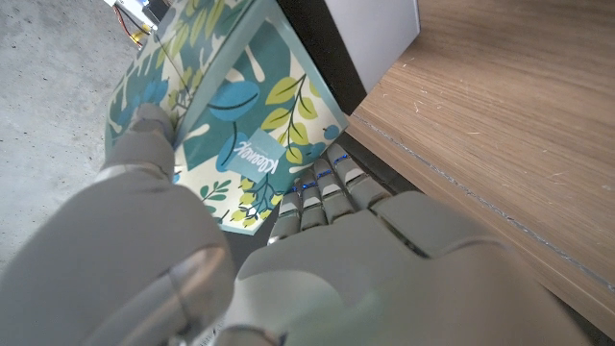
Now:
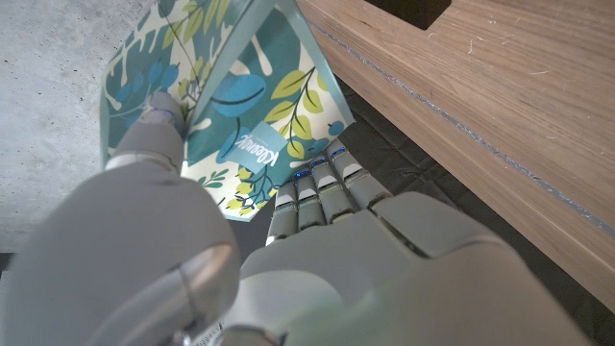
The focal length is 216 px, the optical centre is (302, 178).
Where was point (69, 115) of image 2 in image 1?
[79, 174]
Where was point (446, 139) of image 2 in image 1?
[427, 177]
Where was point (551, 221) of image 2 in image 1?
[539, 259]
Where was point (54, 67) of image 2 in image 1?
[67, 134]
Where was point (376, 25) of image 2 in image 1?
hidden
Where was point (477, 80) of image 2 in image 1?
[430, 132]
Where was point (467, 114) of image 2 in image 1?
[435, 158]
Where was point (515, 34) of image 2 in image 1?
[444, 102]
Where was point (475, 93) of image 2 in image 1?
[433, 143]
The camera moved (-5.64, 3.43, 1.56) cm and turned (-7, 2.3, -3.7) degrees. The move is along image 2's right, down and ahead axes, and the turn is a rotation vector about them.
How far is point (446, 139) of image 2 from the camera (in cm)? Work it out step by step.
In image 1: (427, 177)
Lens distortion: small
Without the rotation = (427, 177) rotated by (7, -2.3, 3.7) degrees = (417, 158)
Shift in x = 417 - 446 = -29 px
Pixels from centre = 417 - 302 = 115 px
Depth = (focal length * move right - pixels from centre * move ahead) / shift = (216 * (-5.64) - 115 * 1.56) / (-29) = (-1218.24 - 179.4) / (-29) = -1397.64 / (-29) = 48.2 cm
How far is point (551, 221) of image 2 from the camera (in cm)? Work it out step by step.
In image 1: (539, 259)
Lens distortion: small, but non-square pixels can throw off triangulation
Estimated depth ~ 36.8 cm
